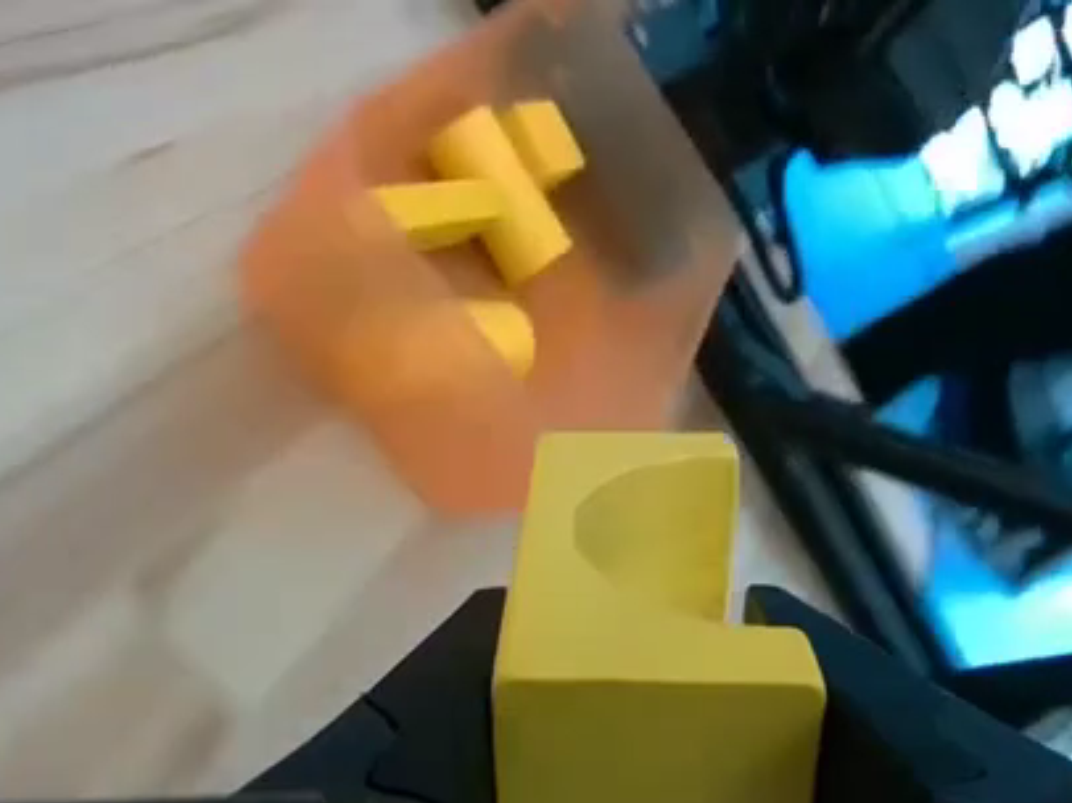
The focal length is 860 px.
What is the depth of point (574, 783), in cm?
7.9
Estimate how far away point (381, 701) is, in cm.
7.5
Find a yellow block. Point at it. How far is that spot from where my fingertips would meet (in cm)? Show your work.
Where the fingertips would meet: at (621, 634), depth ≈ 11.0 cm
Yellow block: at (658, 701), depth ≈ 7.6 cm
Forward = object depth - fingertip depth = 7.6 - 11.0 = -3.4 cm
Right of the fingertips ≈ 0.0 cm
Down from the fingertips ≈ 0.0 cm
Distance = √(forward² + right² + down²) = √((-3.4)² + 0.0² + 0.0²) = 3.4 cm
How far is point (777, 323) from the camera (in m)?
0.49
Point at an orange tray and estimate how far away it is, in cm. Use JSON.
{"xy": [355, 294], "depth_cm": 23.9}
